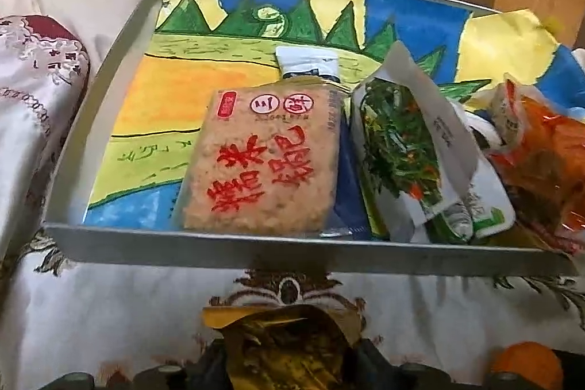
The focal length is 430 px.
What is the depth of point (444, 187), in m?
0.17
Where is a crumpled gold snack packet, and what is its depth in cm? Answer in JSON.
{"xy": [288, 360], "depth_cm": 14.2}
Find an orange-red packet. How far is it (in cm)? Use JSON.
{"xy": [570, 177], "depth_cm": 16.7}
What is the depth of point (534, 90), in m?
0.26
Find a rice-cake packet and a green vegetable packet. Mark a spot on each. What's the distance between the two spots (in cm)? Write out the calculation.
Rice-cake packet: at (265, 170), depth ≈ 20.1 cm
Green vegetable packet: at (403, 153), depth ≈ 19.2 cm
Gap across the image ≈ 6.6 cm
Depth gap = 20.1 - 19.2 = 0.9 cm
Distance = sqrt(gap across the image^2 + depth gap^2) = sqrt(6.6^2 + 0.9^2) = 6.7 cm
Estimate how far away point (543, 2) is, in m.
0.33
